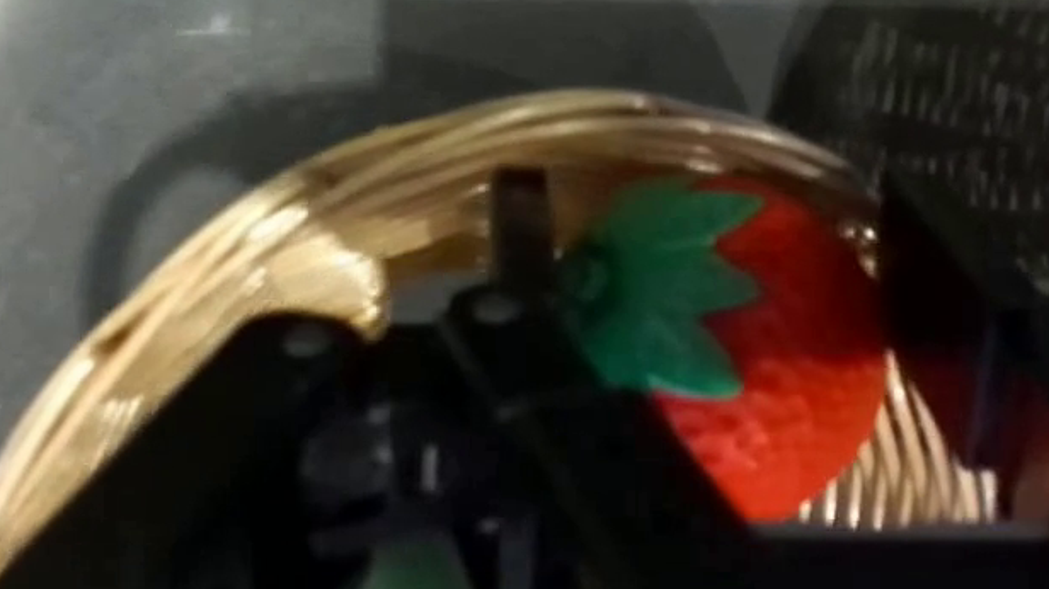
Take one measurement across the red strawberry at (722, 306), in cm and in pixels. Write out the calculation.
Physical span ≈ 4.2 cm
Edge pixels: (615, 202), (862, 443)
Apparent span = √((862 − 615)² + (443 − 202)²) = 345 px
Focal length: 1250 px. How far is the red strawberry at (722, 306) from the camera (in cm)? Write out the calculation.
Distance from the camera = focal length × physical span / apparent span = 1250 × 4.2 / 345 = 15.2 cm
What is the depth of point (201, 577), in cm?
8.8
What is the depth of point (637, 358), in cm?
14.3
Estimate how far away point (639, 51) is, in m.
0.22
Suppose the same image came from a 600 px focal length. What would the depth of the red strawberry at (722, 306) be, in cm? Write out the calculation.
Distance from the camera = focal length × physical span / apparent span = 600 × 4.2 / 345 = 7.3 cm
